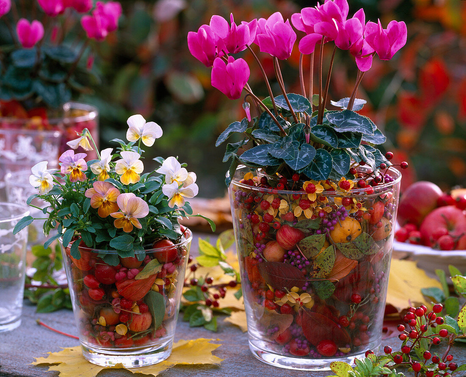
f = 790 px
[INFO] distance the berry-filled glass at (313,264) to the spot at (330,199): 60 millimetres.
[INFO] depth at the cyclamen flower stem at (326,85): 710 millimetres.
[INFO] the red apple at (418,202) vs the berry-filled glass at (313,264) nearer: The berry-filled glass.
